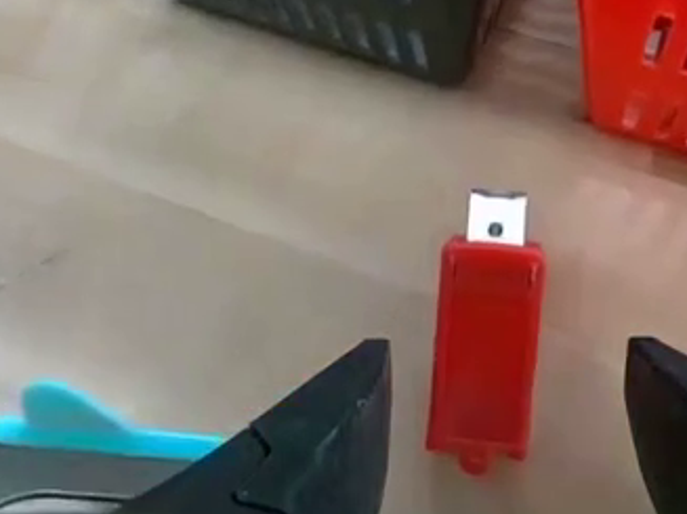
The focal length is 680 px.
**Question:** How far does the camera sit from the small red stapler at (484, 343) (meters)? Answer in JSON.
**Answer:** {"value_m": 0.107}

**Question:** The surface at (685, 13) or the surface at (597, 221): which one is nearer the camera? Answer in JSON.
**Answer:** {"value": "surface at (685, 13)"}

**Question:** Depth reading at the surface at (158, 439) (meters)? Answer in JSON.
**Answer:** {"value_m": 0.131}

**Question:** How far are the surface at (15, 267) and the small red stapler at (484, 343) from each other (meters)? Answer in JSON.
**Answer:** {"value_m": 0.104}

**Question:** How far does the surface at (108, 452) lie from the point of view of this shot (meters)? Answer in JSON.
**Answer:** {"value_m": 0.131}

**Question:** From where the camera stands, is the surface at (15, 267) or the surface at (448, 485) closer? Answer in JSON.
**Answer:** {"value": "surface at (448, 485)"}

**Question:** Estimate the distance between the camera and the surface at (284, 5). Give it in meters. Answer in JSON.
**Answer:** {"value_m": 0.152}

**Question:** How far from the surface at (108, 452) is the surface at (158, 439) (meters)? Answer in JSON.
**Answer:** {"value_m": 0.009}

